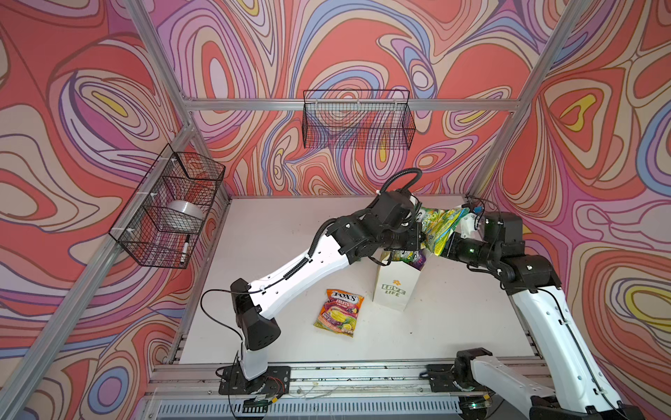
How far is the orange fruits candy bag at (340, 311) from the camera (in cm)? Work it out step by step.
Actual size ≈ 12.6 cm
Edges: (321, 306), (358, 316)
Apparent size = sqrt((358 - 321)^2 + (316 - 306)^2) = 38 px
Focal length ≈ 260 px
Depth = focal length * actual size / apparent size = 260 * 12.6 / 38 = 86.2 cm
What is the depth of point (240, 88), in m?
0.90
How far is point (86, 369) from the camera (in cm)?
56.4
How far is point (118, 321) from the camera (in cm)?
65.3
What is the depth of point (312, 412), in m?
0.70
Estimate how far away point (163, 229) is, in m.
0.77
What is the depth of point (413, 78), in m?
0.89
